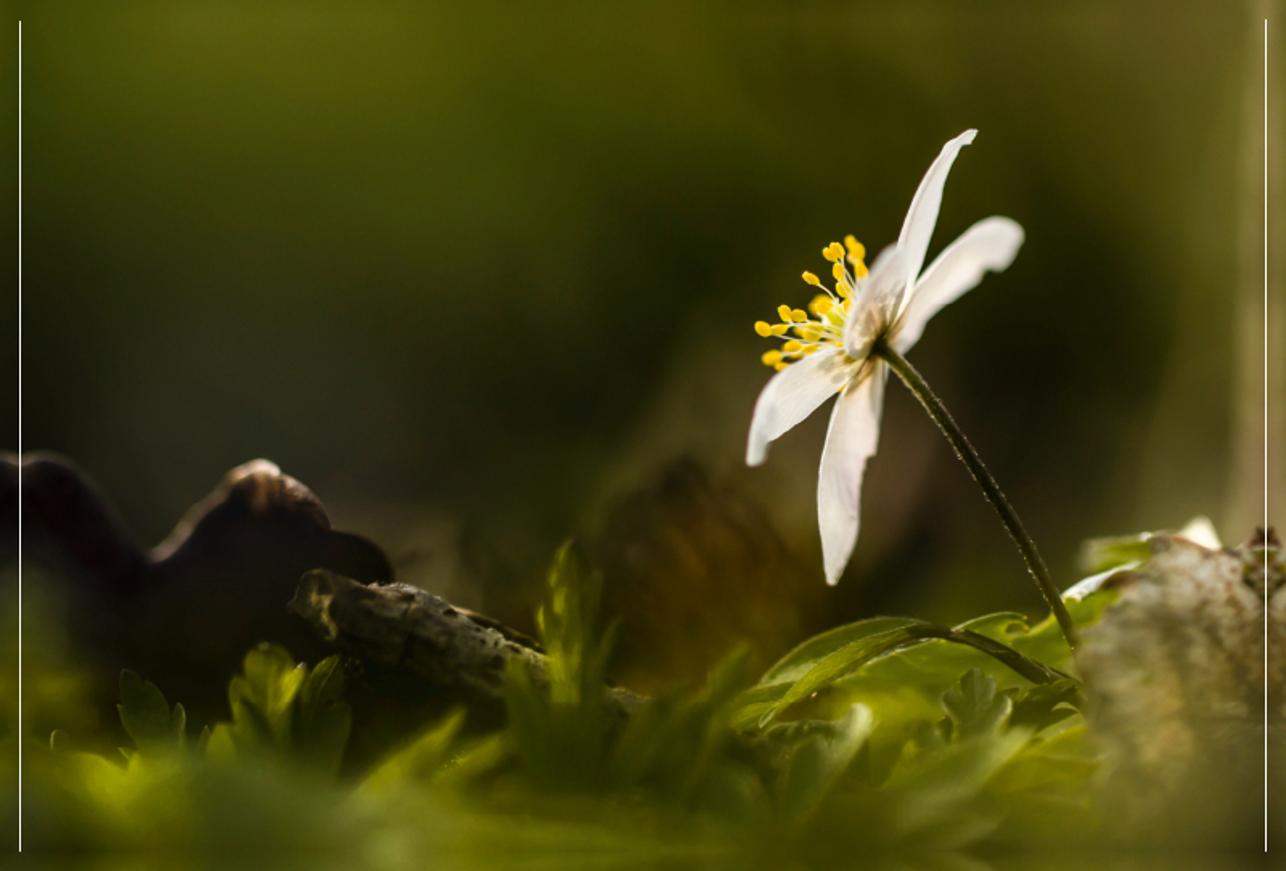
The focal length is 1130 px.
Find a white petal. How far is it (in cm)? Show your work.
Position in the image: (847, 470)
Opposite edges: (827, 582), (876, 365)
Apparent size = √((876 - 827)² + (582 - 365)²) = 222 px
Actual size ≈ 1.8 cm
Depth = focal length × actual size / apparent size = 1130 × 1.8 / 222 = 9.2 cm
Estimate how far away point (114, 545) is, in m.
0.100
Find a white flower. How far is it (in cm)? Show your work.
Position in the image: (855, 336)
Opposite edges: (827, 580), (974, 130)
Apparent size = √((974 - 827)² + (580 - 130)²) = 473 px
Actual size ≈ 3.9 cm
Depth = focal length × actual size / apparent size = 1130 × 3.9 / 473 = 9.3 cm
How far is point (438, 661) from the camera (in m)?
0.071
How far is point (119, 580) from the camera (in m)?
0.099
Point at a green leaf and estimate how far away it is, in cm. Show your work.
Position in the image: (897, 643)
Opposite edges: (759, 720), (1061, 672)
Apparent size = √((1061 - 759)² + (720 - 672)²) = 306 px
Actual size ≈ 2.3 cm
Depth = focal length × actual size / apparent size = 1130 × 2.3 / 306 = 8.5 cm
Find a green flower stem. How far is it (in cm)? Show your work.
Position in the image: (981, 481)
Opposite edges: (884, 339), (1077, 645)
Apparent size = √((1077 - 884)² + (645 - 339)²) = 362 px
Actual size ≈ 2.9 cm
Depth = focal length × actual size / apparent size = 1130 × 2.9 / 362 = 9.1 cm
